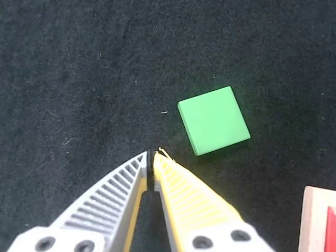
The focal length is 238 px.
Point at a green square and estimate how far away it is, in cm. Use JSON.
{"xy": [213, 120], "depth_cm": 14.5}
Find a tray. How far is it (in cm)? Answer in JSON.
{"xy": [315, 221], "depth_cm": 14.1}
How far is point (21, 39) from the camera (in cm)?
15.6
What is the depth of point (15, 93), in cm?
15.0
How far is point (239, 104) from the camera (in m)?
0.157
